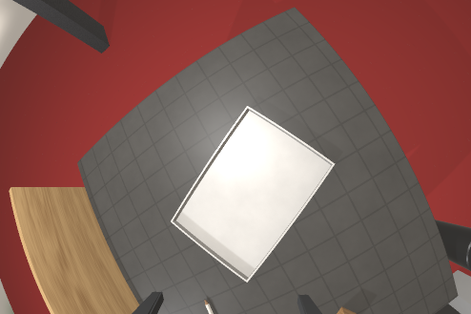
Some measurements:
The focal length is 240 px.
The gripper's remaining advance to be level with the tray at column 251, row 193 is 12.0 inches.
The side offset from the fingertips to the tray at column 251, row 193 works out to 0.7 inches to the right.
Along the gripper's pointing direction, the spot at pixel column 192, row 241 lies ahead of the fingertips by 12.3 inches.
